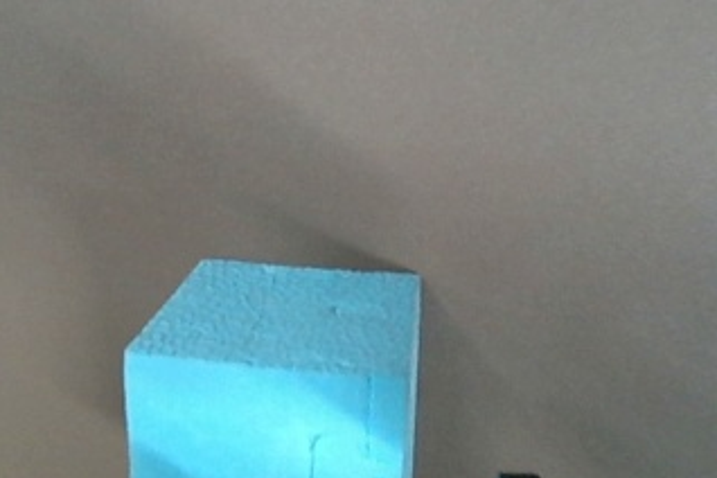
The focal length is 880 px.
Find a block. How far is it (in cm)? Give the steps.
Location: (273, 370)
Edge pixels: (128, 434), (412, 454)
Span in the image = √((412 − 128)² + (454 − 434)²) = 285 px
Physical span ≈ 5.9 cm
Distance from the camera = focal length × physical span ÷ span in the image = 880 × 5.9 ÷ 285 = 18.2 cm
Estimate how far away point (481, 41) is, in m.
0.211
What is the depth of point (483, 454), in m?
0.236
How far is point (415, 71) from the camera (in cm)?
21.6
